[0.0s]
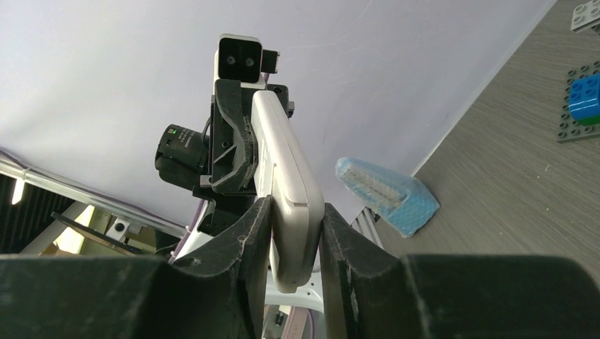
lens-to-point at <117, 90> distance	27 inches.
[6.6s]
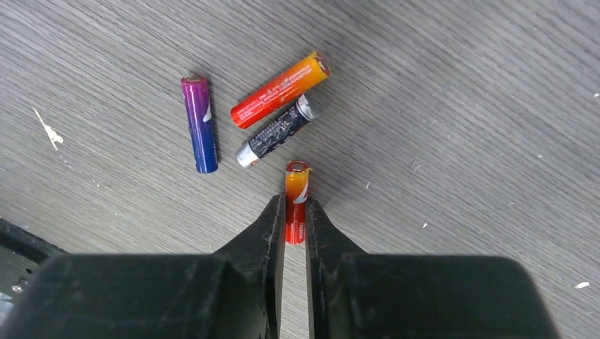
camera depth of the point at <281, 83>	5 inches.
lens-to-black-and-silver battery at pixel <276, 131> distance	5 inches.
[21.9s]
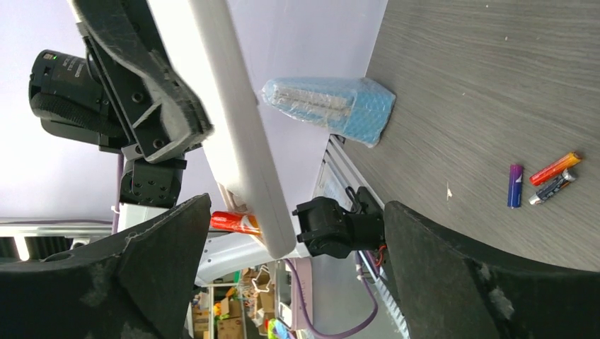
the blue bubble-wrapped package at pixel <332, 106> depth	20 inches.
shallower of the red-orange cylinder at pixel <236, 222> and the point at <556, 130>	The red-orange cylinder at pixel <236, 222>.
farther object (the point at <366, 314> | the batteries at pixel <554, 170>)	The point at <366, 314>.
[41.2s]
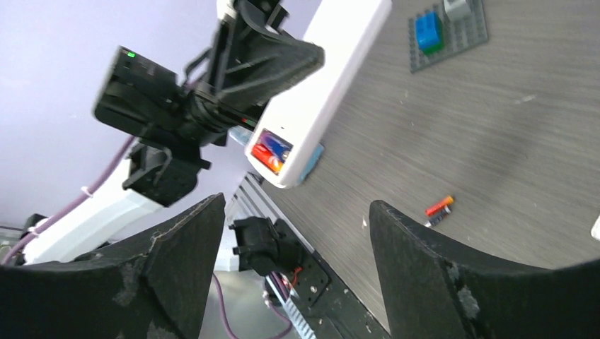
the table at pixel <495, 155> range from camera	16 inches.
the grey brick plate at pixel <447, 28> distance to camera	21 inches.
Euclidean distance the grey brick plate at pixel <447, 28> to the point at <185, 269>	23 inches.
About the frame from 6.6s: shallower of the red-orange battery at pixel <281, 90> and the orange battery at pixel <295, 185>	The red-orange battery.
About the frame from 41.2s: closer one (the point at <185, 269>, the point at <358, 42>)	The point at <185, 269>.
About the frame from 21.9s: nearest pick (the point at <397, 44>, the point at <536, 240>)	The point at <536, 240>.
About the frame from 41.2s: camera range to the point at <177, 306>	4 inches.
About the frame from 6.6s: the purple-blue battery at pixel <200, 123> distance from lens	5 inches.
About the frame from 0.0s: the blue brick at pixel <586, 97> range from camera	16 inches.
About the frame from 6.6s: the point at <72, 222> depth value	8 inches.
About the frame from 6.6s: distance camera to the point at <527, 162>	5 inches.
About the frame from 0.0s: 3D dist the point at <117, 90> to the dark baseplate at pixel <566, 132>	33 inches.
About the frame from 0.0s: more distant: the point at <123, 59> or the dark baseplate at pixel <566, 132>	The point at <123, 59>.
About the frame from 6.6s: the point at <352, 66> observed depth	5 inches.
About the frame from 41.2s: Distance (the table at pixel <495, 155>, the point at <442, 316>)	16 inches.
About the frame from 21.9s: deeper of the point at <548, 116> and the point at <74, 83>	The point at <548, 116>.
